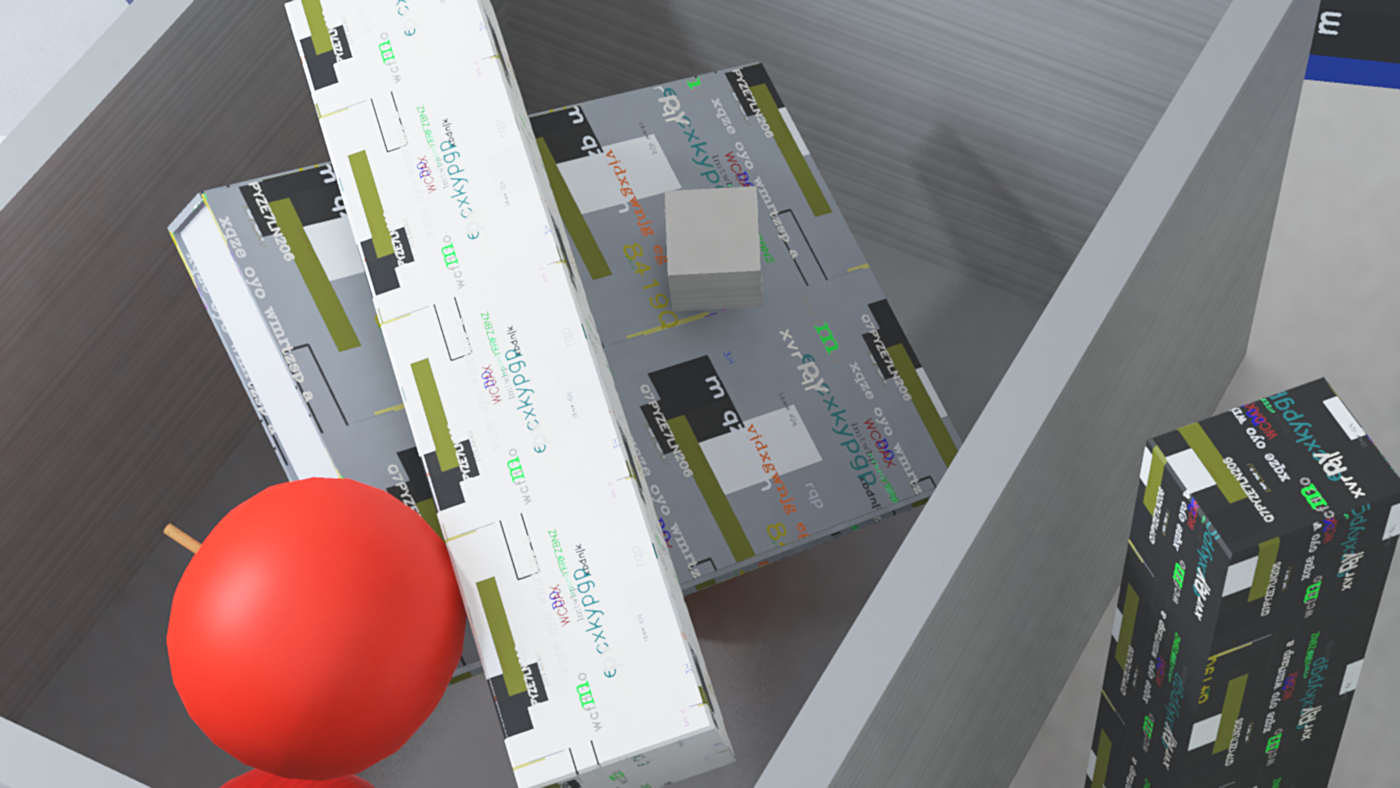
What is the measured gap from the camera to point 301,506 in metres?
0.69

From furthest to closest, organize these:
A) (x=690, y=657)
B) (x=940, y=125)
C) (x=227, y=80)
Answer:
(x=940, y=125) > (x=227, y=80) > (x=690, y=657)

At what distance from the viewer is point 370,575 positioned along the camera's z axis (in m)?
0.68

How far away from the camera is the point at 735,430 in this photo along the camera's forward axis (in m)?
0.82

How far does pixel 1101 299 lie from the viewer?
74.9 cm

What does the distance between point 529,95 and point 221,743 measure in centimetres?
36.7

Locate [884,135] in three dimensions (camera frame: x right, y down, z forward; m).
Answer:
(0.055, -0.077, 0.952)

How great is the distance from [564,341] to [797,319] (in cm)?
14.5

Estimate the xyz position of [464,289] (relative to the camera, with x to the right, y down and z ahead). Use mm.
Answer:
(-53, -24, 722)

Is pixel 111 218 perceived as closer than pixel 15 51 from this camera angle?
Yes

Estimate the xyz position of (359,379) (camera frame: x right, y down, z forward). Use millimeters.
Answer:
(-81, -3, 761)

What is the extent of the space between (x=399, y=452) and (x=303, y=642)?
0.09 metres

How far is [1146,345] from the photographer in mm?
807

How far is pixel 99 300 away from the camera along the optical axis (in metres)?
0.82

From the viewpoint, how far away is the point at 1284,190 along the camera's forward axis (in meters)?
1.01

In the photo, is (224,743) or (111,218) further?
(111,218)

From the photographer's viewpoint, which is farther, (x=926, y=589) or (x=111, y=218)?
(x=111, y=218)

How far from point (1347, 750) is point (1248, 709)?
15.5cm

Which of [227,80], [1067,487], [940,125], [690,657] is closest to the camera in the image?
[690,657]

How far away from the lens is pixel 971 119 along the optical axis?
36.61 inches

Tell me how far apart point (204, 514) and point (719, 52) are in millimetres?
207

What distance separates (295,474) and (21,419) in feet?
0.30

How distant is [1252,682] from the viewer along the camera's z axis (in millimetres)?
718
